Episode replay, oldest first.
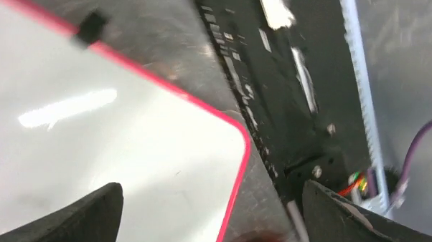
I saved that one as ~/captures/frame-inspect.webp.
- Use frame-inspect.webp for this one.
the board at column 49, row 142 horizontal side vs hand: left
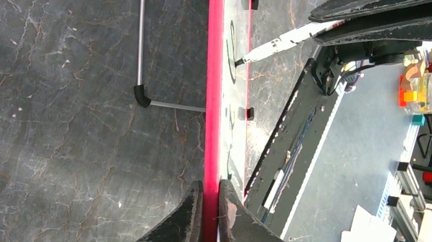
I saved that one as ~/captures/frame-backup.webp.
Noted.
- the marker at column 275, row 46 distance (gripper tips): 10.9 centimeters
